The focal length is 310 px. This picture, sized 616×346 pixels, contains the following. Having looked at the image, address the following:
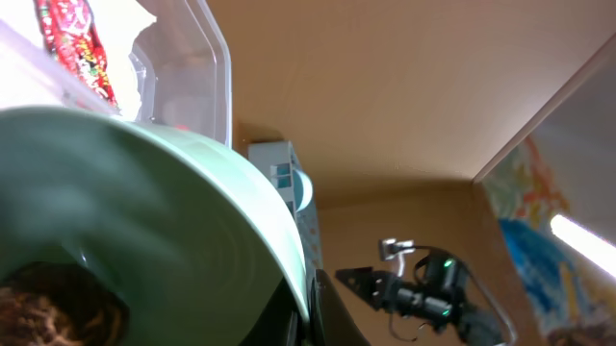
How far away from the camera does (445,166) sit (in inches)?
39.82

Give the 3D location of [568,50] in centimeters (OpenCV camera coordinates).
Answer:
(50.0, -23.8, 59.4)

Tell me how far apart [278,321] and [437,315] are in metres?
0.577

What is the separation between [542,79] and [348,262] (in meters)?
0.823

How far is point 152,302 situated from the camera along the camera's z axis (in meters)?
0.139

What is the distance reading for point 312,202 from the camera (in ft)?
3.731

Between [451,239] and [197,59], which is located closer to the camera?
[197,59]

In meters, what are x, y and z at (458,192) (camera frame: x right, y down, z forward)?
(0.570, 0.071, 1.180)

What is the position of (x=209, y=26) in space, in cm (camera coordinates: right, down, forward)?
(-9.9, -14.7, 30.9)

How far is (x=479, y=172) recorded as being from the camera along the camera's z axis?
107.6 centimetres

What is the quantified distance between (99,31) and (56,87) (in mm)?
180

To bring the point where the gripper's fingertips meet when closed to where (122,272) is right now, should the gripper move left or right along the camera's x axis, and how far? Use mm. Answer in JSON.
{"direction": "left", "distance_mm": 81}

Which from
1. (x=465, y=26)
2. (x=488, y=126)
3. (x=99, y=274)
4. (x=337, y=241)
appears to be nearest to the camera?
(x=99, y=274)

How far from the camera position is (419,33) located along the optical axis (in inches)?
20.66

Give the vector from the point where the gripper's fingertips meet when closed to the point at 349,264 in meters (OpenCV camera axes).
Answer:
(0.156, 0.306, 1.073)

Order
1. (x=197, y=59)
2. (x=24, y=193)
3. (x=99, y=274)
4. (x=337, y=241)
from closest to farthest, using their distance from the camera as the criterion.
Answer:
(x=24, y=193)
(x=99, y=274)
(x=197, y=59)
(x=337, y=241)

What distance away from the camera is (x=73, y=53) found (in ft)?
0.761

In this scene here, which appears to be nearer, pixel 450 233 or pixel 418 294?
pixel 418 294

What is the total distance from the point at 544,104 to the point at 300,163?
0.631 metres

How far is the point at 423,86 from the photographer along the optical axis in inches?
25.78

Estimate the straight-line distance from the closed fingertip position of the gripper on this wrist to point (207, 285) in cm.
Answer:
6.0

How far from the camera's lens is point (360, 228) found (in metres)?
1.219

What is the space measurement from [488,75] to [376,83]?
0.233 m

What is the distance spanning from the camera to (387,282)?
520 mm

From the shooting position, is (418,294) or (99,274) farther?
(418,294)

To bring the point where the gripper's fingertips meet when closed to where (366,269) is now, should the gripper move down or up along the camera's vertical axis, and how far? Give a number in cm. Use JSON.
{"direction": "down", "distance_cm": 13.2}

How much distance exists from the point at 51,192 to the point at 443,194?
4.066 ft
